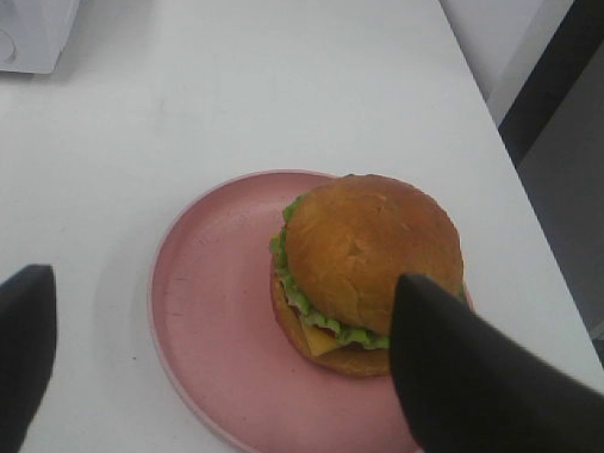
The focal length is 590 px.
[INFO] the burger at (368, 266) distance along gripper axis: 0.156 metres
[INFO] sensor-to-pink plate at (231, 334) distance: 0.355 metres
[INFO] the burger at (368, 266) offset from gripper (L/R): Right by 0.065 metres
